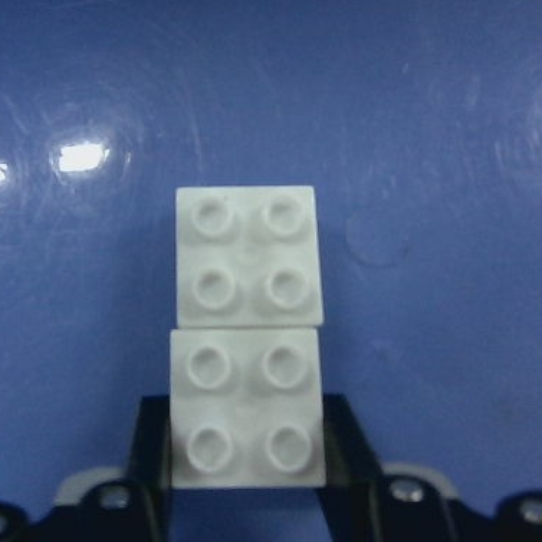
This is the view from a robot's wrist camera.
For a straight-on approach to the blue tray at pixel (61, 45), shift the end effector 1.9 inches to the left and 3.9 inches up.
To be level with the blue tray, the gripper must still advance 1.4 inches.
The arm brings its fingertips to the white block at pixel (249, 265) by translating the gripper 0.0 inches to the right, 1.8 inches up and 0.4 inches back.
